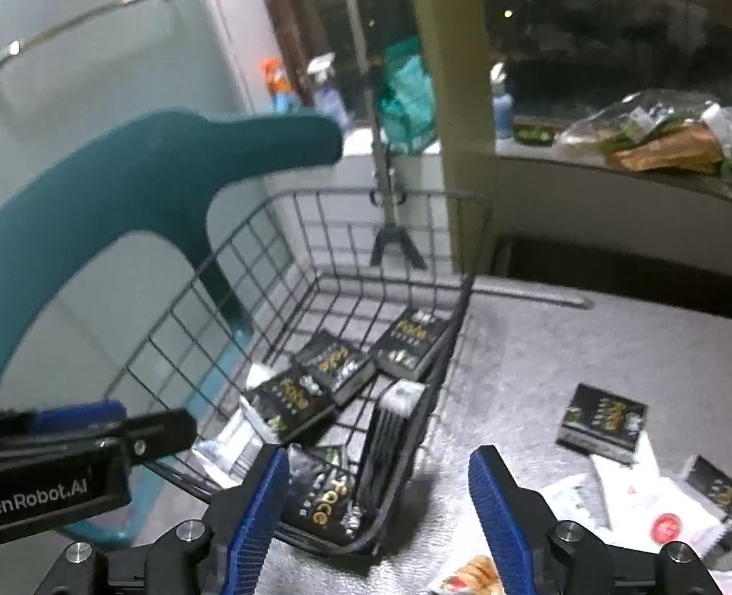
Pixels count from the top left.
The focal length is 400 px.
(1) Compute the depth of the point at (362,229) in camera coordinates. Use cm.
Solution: 102.5 centimetres
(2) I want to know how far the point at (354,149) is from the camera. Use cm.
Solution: 90.7 centimetres
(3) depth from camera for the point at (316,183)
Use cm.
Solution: 98.8 centimetres
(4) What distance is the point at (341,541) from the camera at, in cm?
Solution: 18.5 centimetres
